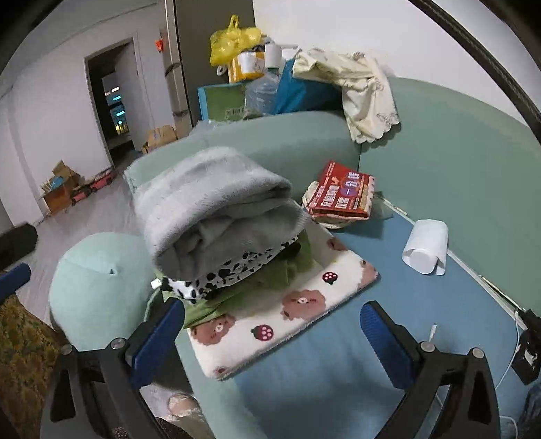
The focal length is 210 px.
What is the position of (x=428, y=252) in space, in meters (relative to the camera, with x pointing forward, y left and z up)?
(0.347, -0.327, -0.060)

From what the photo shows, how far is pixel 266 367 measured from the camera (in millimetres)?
273

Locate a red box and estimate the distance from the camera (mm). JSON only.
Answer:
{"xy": [342, 196], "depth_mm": 474}

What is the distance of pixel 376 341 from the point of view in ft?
0.270

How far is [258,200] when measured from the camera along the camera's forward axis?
27.7 cm

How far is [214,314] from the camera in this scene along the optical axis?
1.073ft

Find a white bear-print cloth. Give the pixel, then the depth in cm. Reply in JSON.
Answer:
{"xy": [287, 317], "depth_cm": 31.9}

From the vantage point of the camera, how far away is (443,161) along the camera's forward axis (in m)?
0.379

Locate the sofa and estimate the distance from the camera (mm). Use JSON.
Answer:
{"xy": [442, 141], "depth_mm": 365}

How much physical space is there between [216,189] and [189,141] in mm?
298

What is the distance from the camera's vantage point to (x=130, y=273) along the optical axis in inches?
19.59

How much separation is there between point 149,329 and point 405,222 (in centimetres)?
60.0

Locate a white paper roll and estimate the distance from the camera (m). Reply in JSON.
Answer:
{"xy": [424, 246], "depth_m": 0.361}

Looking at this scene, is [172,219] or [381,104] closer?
[172,219]

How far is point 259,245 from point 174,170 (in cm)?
19.2

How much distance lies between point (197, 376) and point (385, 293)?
0.370 m

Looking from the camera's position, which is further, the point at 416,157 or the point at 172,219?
the point at 416,157

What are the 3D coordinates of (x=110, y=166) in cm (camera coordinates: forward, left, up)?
(252.1, 244.6, 88.0)

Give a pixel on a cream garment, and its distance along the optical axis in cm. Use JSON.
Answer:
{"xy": [366, 96], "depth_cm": 49.6}

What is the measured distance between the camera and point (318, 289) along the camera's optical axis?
35.6 centimetres

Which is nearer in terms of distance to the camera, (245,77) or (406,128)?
(406,128)

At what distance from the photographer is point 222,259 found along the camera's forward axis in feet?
0.872
